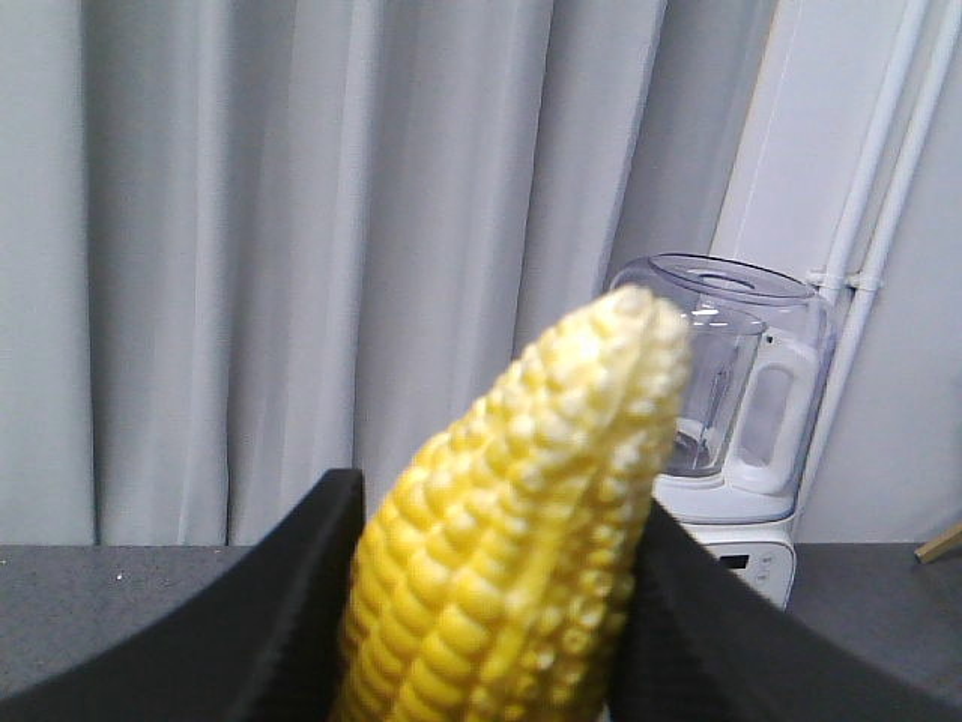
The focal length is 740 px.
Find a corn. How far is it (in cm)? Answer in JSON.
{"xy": [492, 567], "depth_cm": 8.5}
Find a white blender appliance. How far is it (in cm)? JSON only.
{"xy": [762, 331], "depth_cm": 69.9}
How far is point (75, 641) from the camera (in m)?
0.656
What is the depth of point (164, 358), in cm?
70.8
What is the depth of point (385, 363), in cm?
79.6
